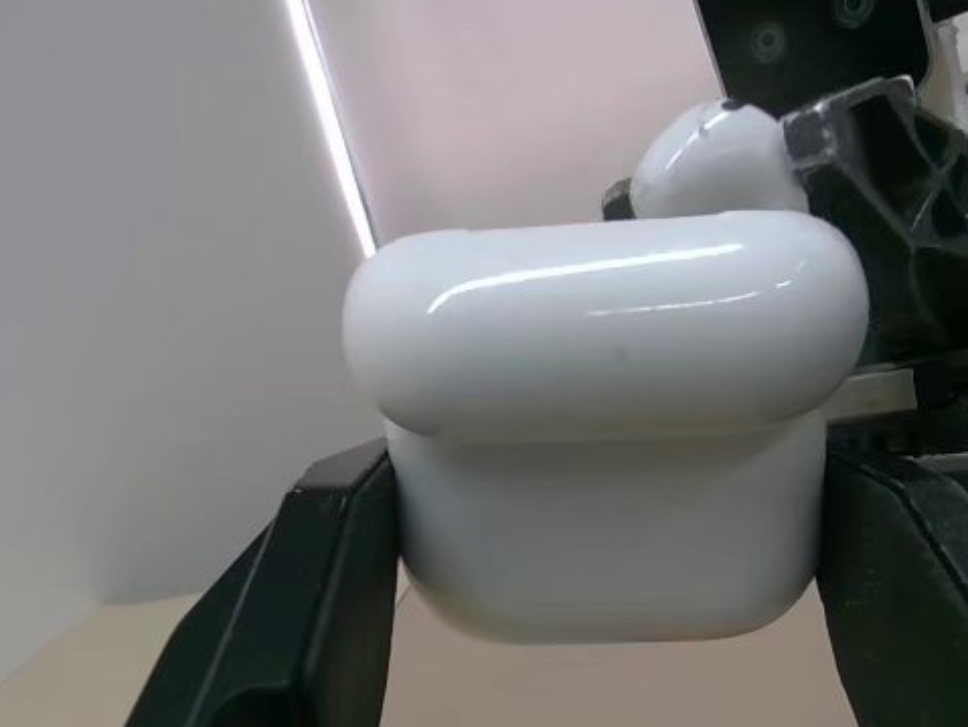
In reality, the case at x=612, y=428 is 4.7 centimeters wide.
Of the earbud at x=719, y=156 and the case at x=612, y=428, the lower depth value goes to the case.
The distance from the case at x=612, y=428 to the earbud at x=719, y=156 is 4.8 centimeters.
